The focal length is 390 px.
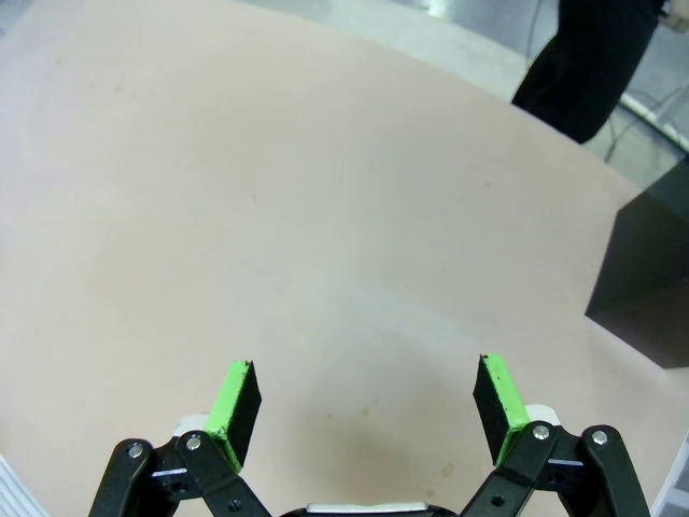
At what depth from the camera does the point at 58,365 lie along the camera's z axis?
0.971 feet

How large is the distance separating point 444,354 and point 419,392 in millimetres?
34

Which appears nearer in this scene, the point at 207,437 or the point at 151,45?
the point at 207,437

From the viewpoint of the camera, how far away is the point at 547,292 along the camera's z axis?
11.35 inches

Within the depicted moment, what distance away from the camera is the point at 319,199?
0.319 meters

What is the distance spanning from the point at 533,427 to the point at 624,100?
1825mm

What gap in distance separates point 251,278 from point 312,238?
58 mm

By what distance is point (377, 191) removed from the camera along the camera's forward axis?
317 millimetres

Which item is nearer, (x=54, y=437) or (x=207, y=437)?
(x=207, y=437)

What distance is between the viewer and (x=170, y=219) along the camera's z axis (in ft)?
1.060

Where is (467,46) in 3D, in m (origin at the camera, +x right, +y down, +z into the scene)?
(0.512, -0.916, 1.404)

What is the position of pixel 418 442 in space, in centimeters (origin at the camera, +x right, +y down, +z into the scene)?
(5.4, 13.0, 26.8)

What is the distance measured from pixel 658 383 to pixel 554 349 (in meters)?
0.123

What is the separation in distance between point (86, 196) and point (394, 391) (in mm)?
348

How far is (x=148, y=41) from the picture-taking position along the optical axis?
38.7 centimetres

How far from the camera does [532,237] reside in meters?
0.300

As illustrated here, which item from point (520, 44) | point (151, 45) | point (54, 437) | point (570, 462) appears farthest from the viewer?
point (520, 44)

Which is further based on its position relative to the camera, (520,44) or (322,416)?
(520,44)

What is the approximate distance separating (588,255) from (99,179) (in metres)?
0.470

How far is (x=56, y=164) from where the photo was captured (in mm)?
352

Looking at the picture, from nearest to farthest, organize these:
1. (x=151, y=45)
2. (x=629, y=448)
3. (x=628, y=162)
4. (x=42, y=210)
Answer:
(x=629, y=448) → (x=42, y=210) → (x=151, y=45) → (x=628, y=162)

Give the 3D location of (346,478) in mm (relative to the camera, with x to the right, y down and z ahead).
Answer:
(1, 158, 264)

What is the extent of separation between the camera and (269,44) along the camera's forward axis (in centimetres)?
36.7
